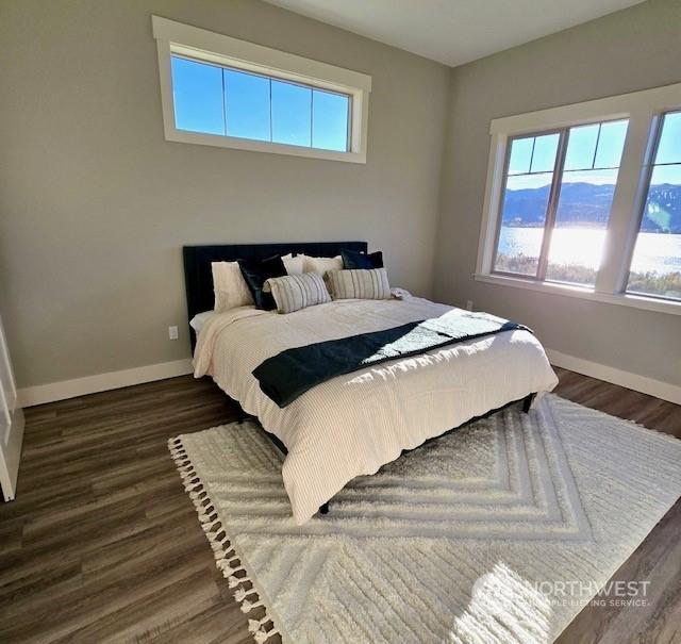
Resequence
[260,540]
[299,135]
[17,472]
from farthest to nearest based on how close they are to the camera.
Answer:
[299,135] > [17,472] > [260,540]

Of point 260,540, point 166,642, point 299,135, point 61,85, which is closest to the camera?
point 166,642

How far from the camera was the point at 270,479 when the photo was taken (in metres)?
2.04

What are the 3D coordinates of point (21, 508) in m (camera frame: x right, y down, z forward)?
(-1.52, 0.89, 1.84)

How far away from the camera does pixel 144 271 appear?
2.99m

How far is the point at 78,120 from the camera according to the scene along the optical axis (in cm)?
257

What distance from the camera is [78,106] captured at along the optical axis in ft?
8.38

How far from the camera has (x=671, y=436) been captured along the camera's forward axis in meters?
2.58

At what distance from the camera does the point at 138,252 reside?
2.94 meters

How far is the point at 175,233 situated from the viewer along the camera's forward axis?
10.0 feet

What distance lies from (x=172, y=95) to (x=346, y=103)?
67.7 inches

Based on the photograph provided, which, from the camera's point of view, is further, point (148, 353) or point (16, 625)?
point (148, 353)

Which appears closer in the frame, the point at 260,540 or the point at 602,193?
the point at 260,540

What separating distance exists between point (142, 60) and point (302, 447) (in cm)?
288

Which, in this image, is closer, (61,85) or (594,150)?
(61,85)

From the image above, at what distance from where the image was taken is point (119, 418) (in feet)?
8.63

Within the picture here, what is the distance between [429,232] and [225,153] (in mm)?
2631

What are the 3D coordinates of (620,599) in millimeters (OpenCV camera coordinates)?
(1078, 1068, 1478)

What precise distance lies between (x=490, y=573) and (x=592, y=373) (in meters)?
2.71

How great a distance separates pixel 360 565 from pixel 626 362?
306 cm

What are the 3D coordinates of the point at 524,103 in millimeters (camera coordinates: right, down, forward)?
(1805, -2145, 3779)

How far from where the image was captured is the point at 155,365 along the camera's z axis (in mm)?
3217

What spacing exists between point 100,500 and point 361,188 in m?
3.42
